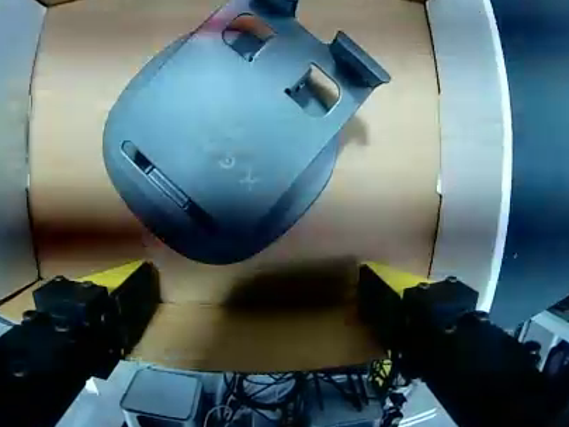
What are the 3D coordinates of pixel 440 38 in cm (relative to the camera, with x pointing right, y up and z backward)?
(6.9, 7.0, -9.7)

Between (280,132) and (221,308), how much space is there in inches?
2.87

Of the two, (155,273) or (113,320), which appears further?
(155,273)

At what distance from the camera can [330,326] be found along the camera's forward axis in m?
0.103

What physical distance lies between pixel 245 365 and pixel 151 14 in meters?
0.133

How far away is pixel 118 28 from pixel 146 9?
0.57 inches

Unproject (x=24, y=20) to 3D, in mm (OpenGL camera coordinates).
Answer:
(-116, 80, -71)

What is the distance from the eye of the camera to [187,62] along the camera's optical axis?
0.077m

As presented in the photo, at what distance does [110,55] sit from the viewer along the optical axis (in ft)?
0.298

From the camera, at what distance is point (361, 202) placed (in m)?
0.112

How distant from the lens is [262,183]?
0.088 m

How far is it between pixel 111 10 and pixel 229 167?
8.9cm

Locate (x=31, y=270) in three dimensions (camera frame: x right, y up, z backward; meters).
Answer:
(-0.119, -0.035, -0.103)

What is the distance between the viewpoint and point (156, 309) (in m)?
0.108

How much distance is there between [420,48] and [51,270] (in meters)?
0.196

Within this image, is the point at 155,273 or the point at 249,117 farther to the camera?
the point at 155,273

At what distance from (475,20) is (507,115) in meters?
0.037

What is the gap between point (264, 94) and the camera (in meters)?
0.082

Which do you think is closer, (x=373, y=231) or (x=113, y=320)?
(x=113, y=320)

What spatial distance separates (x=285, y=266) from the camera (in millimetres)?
115

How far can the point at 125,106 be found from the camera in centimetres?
7.9
